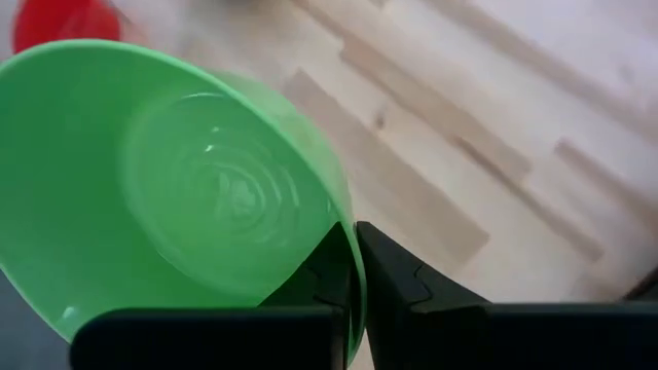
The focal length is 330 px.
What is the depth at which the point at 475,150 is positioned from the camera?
0.842 feet

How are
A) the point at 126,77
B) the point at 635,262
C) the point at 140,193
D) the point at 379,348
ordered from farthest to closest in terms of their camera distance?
the point at 635,262 → the point at 140,193 → the point at 126,77 → the point at 379,348

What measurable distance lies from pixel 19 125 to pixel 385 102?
235mm

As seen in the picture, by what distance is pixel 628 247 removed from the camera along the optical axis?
0.220m

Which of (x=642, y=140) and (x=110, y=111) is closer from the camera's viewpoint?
(x=110, y=111)

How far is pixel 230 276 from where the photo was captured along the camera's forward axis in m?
0.146

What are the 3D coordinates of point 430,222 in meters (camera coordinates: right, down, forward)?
(0.079, 0.029, 0.260)

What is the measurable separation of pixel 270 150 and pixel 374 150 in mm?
168

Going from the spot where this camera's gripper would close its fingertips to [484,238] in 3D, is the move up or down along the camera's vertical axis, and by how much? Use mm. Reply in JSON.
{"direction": "down", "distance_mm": 22}

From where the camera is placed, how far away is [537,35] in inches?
9.96

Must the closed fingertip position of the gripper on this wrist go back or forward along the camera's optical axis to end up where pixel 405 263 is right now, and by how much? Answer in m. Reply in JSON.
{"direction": "back", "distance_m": 0.034}

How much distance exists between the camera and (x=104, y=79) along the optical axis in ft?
0.352

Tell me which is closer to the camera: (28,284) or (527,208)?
(28,284)

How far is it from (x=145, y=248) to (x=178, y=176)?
0.038 meters

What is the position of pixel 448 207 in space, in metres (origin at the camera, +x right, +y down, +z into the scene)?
(0.093, 0.017, 0.258)

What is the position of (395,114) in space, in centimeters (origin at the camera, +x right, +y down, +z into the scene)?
(5.6, -5.8, 27.9)

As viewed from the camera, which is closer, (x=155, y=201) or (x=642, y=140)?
(x=155, y=201)

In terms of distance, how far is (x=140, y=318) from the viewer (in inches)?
1.32

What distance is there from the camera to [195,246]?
14.5 cm

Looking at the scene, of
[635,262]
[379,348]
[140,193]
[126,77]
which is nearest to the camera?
[379,348]

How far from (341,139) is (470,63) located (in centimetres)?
11.9

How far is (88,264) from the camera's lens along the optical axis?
0.132m

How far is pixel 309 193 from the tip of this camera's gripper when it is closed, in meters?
0.030

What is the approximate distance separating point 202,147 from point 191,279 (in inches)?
2.39

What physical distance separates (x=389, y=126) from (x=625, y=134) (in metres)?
0.163

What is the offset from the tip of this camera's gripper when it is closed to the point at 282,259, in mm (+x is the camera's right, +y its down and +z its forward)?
(-30, 12, 29)

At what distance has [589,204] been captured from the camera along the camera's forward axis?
9.04 inches
